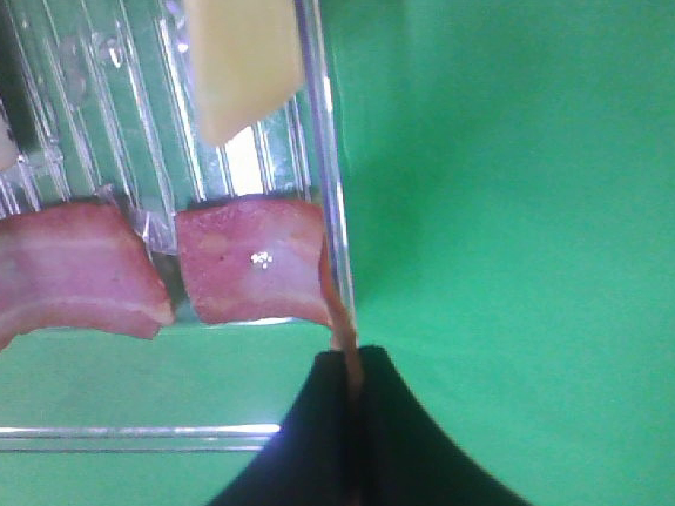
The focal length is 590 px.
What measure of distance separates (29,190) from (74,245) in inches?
0.88

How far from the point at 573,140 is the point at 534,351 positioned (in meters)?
0.074

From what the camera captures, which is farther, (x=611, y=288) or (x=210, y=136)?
(x=611, y=288)

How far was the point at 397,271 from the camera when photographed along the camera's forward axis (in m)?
0.192

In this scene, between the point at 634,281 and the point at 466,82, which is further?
the point at 634,281

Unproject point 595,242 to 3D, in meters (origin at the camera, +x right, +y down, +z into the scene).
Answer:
(0.079, -0.003, 0.180)

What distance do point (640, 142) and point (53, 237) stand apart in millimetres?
180

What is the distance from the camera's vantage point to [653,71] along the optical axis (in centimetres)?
15.5

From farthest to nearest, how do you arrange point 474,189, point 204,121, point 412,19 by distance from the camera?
point 474,189, point 412,19, point 204,121

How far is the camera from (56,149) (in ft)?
0.600

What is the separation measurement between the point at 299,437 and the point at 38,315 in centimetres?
15.3

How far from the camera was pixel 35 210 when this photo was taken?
0.630ft

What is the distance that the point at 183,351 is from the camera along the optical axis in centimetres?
20.9

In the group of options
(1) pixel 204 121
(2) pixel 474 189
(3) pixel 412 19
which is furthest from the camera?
(2) pixel 474 189

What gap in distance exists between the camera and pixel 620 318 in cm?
19.1

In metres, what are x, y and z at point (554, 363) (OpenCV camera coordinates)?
(0.074, 0.038, 0.202)

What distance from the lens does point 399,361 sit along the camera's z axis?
0.209 meters

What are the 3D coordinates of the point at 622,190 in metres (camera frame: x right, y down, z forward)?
(0.083, -0.018, 0.171)

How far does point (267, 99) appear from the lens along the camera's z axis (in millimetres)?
99

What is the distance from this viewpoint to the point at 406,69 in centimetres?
16.2

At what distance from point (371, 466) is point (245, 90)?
2.44 inches

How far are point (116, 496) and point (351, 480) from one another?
0.608 feet

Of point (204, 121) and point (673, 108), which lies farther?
point (673, 108)
